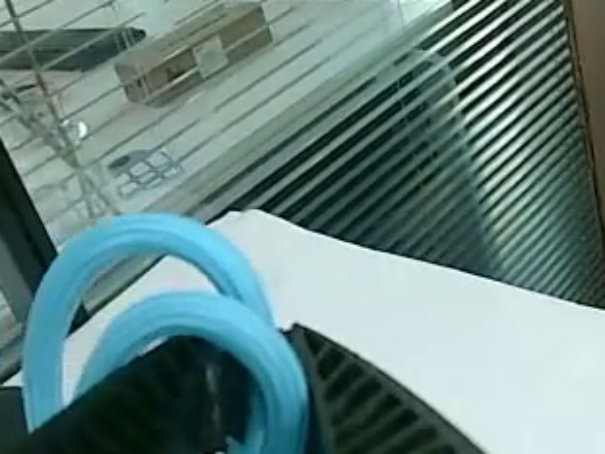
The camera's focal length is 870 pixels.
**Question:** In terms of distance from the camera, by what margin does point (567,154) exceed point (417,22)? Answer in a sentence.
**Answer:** Point (567,154) is farther from the camera than point (417,22) by 0.259 meters.

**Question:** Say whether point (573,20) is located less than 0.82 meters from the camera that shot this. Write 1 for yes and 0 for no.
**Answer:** 0

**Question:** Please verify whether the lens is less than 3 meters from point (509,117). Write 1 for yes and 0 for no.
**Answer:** 1

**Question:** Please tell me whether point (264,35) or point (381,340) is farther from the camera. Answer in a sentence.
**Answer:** Of point (264,35) and point (381,340), the more remote from the camera is point (264,35).

